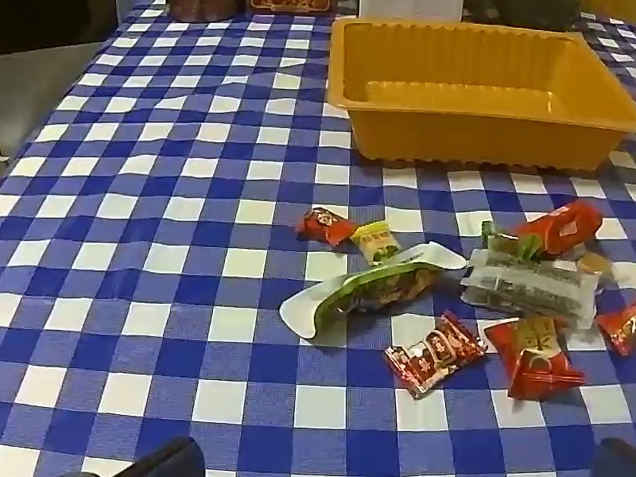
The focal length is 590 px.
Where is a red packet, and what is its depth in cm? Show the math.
Position in the image: (539, 356)
Opposite edges: (519, 318), (550, 395)
Span in the image = √((550 − 519)² + (395 − 318)²) = 83 px
Physical span ≈ 4.8 cm
Distance from the camera = focal length × physical span / span in the image = 590 × 4.8 / 83 = 34.1 cm
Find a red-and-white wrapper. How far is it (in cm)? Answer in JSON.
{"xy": [436, 352], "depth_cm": 34.1}
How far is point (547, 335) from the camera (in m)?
0.332
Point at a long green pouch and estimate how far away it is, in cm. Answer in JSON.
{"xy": [368, 292], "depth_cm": 35.6}
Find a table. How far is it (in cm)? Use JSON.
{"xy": [98, 241], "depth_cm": 39.1}
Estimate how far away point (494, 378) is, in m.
0.346
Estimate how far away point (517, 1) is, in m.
0.745
